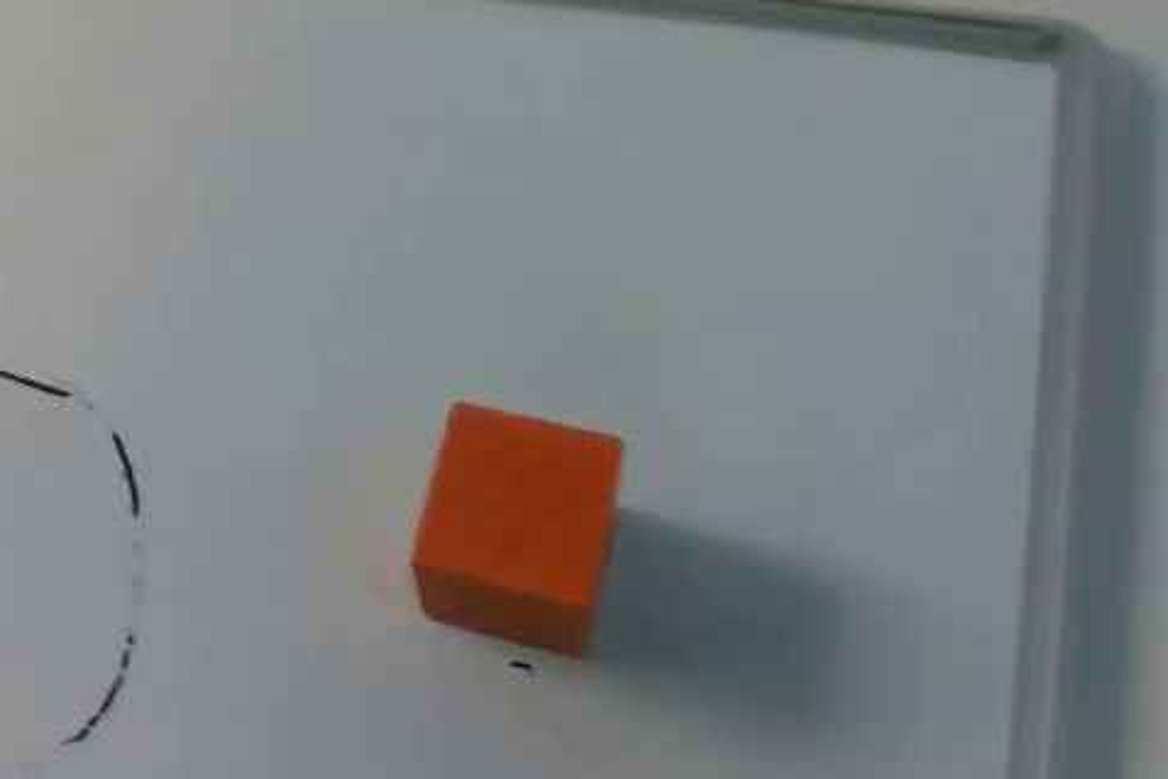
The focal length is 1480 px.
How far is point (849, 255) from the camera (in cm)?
47.0
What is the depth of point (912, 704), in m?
0.419
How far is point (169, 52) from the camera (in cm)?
52.8
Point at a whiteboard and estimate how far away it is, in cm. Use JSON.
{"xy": [274, 216], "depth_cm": 49.8}
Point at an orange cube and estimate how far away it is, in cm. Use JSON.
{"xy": [519, 504], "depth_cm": 39.3}
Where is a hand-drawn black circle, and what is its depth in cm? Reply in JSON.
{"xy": [111, 448], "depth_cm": 47.3}
